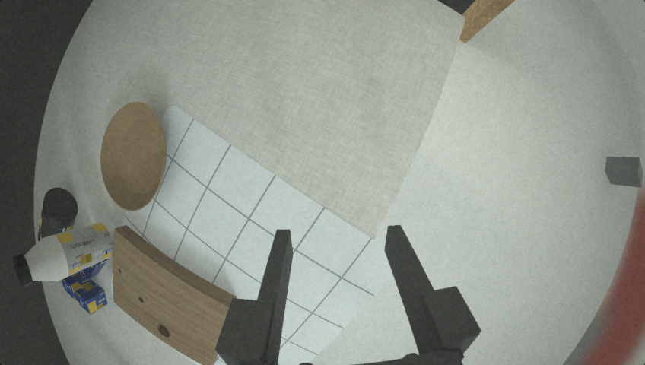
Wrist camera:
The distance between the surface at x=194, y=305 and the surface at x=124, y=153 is 18.7 cm.
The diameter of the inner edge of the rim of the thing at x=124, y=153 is 11.1 cm.
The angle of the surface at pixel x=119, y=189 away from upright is 40 deg.
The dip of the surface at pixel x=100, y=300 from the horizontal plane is 90 deg.
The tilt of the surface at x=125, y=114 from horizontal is 53 deg.
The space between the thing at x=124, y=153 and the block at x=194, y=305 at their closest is 3.2 cm.
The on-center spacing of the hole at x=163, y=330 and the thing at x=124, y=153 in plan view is 20.8 cm.
